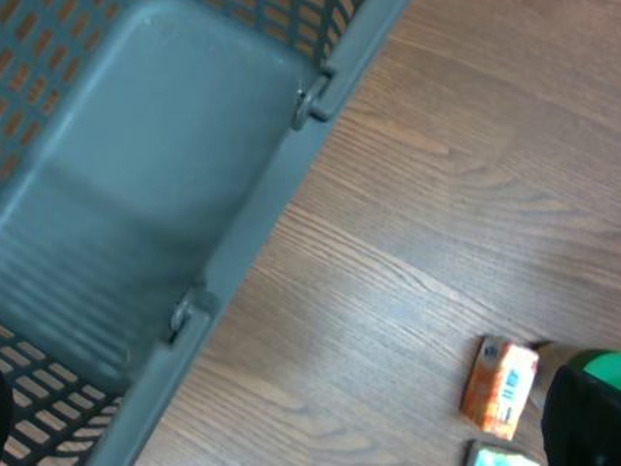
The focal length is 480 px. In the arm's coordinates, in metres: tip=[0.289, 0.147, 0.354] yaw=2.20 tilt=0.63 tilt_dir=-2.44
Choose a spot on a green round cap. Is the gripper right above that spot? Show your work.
Green round cap: pixel (617, 367)
Spot straight below the gripper: (279, 328)
Gap right in the image ≈ 0.253 m
Gap up in the image ≈ -0.022 m
Image right, in the arm's axes = (cos(yaw), sin(yaw)) = (cos(2.20), sin(2.20)) = (-0.589, 0.808)
Image up, in the arm's axes = (-sin(yaw), cos(yaw)) = (-0.808, -0.589)
Move = gap right × image right + gap up × image up = 0.253 × (-0.589, 0.808) + (-0.022) × (-0.808, -0.589) = (-0.131, 0.217) m
Goal = tip + move = (0.289, 0.147) + (-0.131, 0.217) = (0.158, 0.364) m
Distance to move = √((-0.131)² + 0.217²) = 0.253 m
Lined up (within 0.02 m)? 0.253 ≥ 0.02, so no
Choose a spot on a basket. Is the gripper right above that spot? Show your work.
Basket: pixel (65, 117)
Spot straight below the gripper: (279, 328)
Gap right in the image ≈ -0.212 m
Gap up in the image ≈ 0.200 m
Image right, in the arm's axes = (cos(yaw), sin(yaw)) = (cos(2.20), sin(2.20)) = (-0.589, 0.808)
Image up, in the arm's axes = (-sin(yaw), cos(yaw)) = (-0.808, -0.589)
Move = gap right × image right + gap up × image up = -0.212 × (-0.589, 0.808) + 0.200 × (-0.808, -0.589) = (-0.037, -0.289) m
Goal = tip + move = (0.289, 0.147) + (-0.037, -0.289) = (0.252, -0.142) m
Distance to move = √((-0.037)² + (-0.289)²) = 0.291 m
Lined up (within 0.02 m)? 0.291 ≥ 0.02, so no
